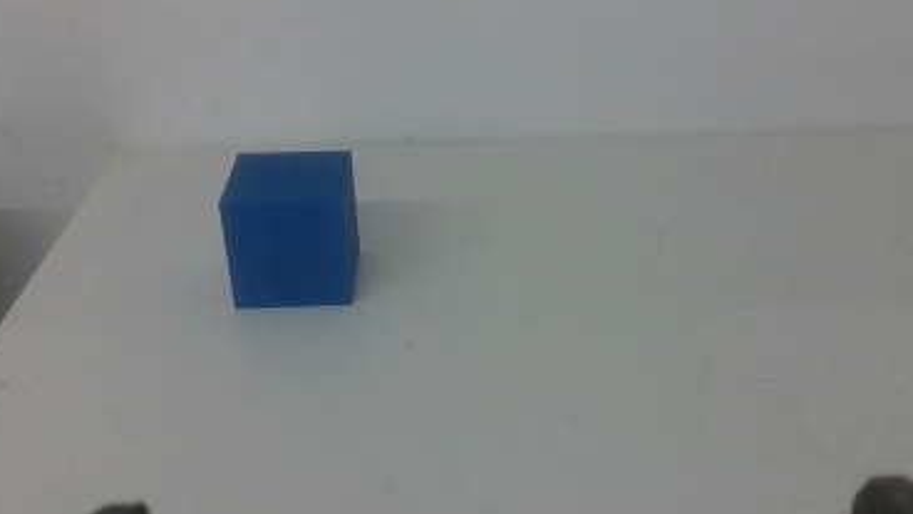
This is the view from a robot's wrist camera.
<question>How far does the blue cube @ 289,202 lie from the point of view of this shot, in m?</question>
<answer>0.466 m.</answer>
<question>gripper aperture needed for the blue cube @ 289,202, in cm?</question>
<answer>5.6 cm.</answer>
